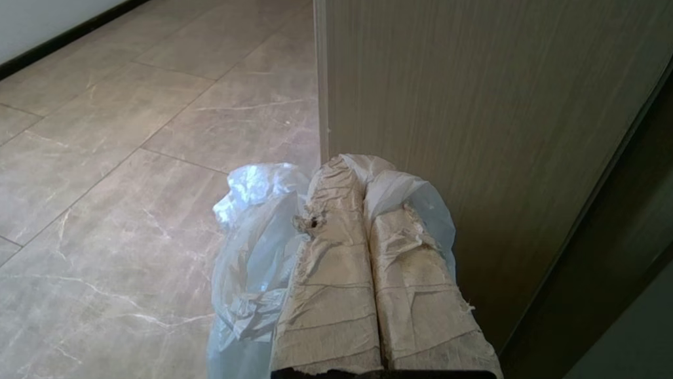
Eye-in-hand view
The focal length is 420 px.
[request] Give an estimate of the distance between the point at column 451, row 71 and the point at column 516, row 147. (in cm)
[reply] 6.3 cm
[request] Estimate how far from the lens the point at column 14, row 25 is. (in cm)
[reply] 157.5 cm
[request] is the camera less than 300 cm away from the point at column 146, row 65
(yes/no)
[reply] yes
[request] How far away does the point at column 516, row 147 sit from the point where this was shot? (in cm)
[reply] 26.3 cm
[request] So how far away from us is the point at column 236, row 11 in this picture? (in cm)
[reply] 204.2 cm
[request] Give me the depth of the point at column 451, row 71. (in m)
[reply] 0.248 m
